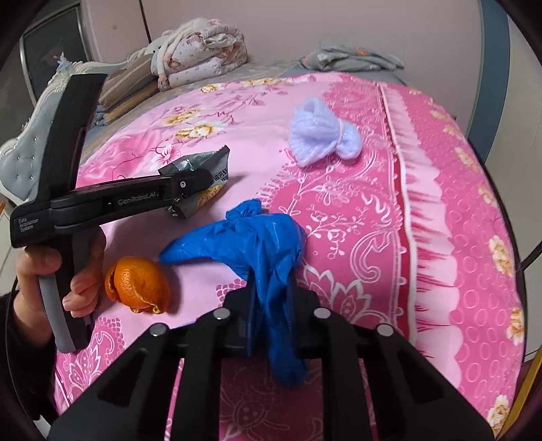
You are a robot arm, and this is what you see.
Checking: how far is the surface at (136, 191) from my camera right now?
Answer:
10.9 centimeters.
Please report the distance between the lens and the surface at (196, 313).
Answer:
12.3 centimeters.
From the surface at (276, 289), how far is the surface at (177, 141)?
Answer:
31.0 centimeters.
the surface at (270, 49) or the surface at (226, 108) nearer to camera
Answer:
The surface at (226, 108).
